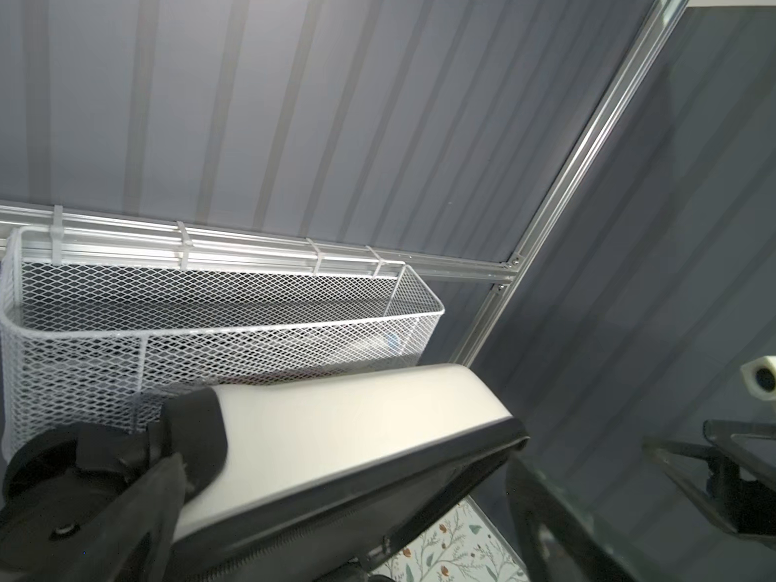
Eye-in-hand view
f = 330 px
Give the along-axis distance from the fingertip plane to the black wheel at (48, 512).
40 mm
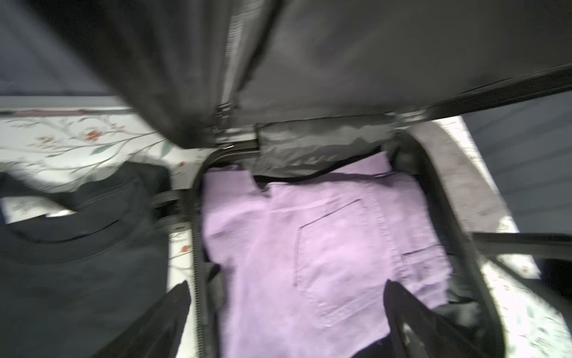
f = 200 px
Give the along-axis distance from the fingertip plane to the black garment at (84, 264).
102 mm
